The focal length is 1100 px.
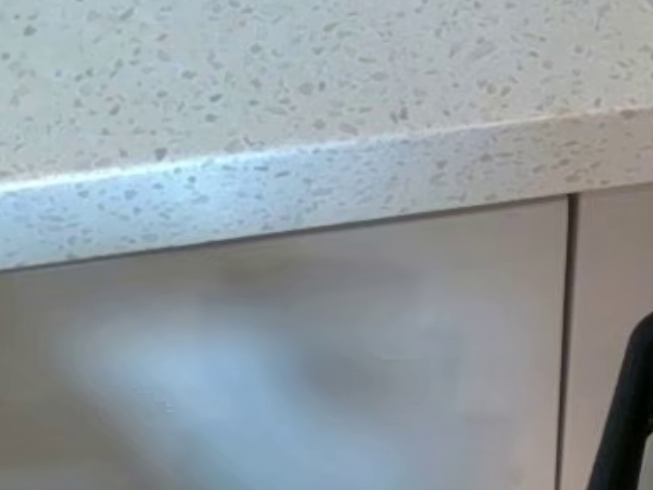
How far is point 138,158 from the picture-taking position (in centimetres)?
34.0

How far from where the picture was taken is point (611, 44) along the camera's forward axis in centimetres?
33.8

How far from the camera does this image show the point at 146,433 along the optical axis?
1.765ft

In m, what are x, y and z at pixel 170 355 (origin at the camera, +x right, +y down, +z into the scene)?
(-0.059, 0.044, 0.454)

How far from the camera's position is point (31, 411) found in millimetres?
503

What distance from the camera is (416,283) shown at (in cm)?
42.3

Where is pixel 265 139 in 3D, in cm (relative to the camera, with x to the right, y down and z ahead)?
(-1.6, -2.9, 33.7)

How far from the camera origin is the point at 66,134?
348mm

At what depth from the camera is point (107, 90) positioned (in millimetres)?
354

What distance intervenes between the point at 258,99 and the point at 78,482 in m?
0.31

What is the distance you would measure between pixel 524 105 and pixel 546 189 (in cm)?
3.3

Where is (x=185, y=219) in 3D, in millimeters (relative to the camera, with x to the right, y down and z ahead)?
(-40, -7, 356)

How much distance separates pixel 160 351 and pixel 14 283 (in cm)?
6.2

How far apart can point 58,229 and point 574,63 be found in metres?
0.16

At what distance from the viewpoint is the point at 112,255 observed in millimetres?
369

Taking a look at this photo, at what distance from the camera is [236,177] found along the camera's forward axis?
34.3cm
